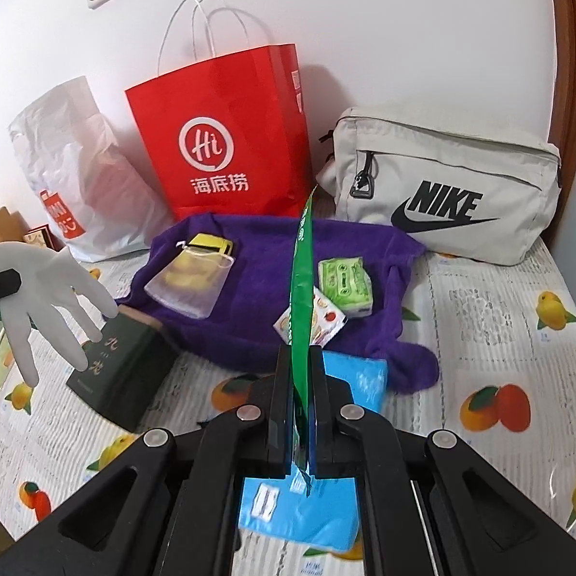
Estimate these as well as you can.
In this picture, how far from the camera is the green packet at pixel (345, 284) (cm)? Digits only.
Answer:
32.8
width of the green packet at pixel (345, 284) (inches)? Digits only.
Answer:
2.2
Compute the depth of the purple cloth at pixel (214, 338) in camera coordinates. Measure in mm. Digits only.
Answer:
288
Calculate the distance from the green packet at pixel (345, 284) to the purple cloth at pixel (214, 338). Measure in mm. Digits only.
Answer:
153
